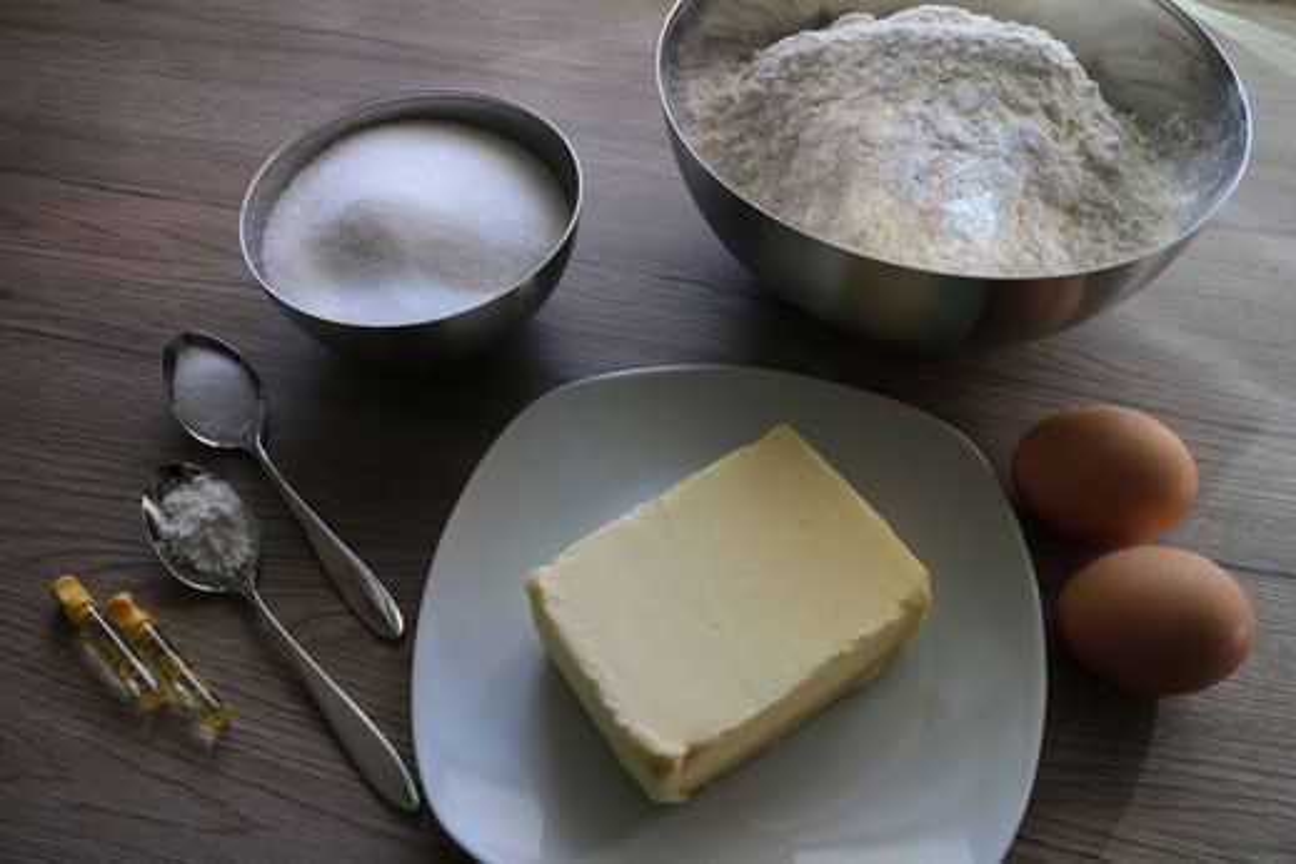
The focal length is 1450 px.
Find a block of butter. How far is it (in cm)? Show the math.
Position in the image: (727, 610)
Edge pixels: (578, 695), (887, 525)
Apparent span = √((887 − 578)² + (695 − 525)²) = 353 px
Physical span ≈ 10.2 cm
Depth = focal length × physical span ÷ apparent span = 1450 × 10.2 ÷ 353 = 41.9 cm
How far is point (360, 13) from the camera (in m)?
0.649
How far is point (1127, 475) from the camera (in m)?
0.443
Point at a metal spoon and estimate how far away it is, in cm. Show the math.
Position in the image: (310, 675)
Edge pixels: (151, 478), (418, 807)
Apparent span = √((418 − 151)² + (807 − 478)²) = 424 px
Physical span ≈ 12.5 cm
Depth = focal length × physical span ÷ apparent span = 1450 × 12.5 ÷ 424 = 42.7 cm
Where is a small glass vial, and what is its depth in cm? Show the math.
Position in the image: (108, 643)
Edge pixels: (56, 580), (158, 705)
Apparent span = √((158 − 56)² + (705 − 580)²) = 161 px
Physical span ≈ 5.0 cm
Depth = focal length × physical span ÷ apparent span = 1450 × 5.0 ÷ 161 = 45.0 cm
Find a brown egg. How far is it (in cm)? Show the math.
Position in the image: (1154, 620)
Edge pixels: (1060, 608), (1249, 633)
Apparent span = √((1249 − 1060)² + (633 − 608)²) = 191 px
Physical span ≈ 5.6 cm
Depth = focal length × physical span ÷ apparent span = 1450 × 5.6 ÷ 191 = 42.5 cm
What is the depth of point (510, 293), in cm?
46.8
